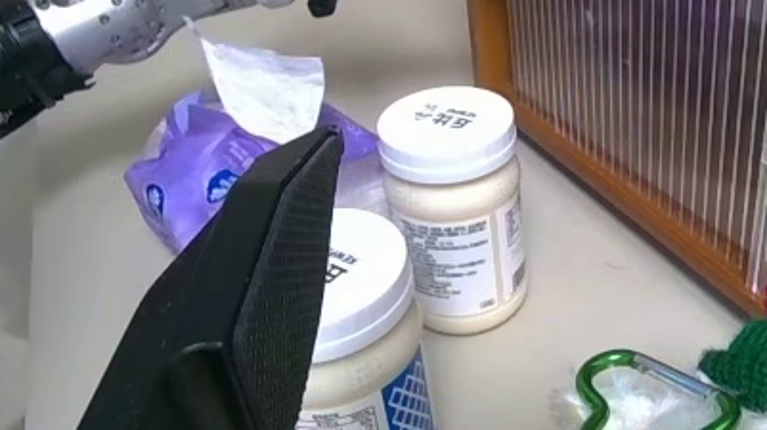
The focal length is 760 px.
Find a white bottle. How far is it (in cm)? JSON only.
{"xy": [444, 136], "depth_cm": 27.1}
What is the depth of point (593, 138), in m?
0.36
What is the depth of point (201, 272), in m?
0.07
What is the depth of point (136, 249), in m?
0.36
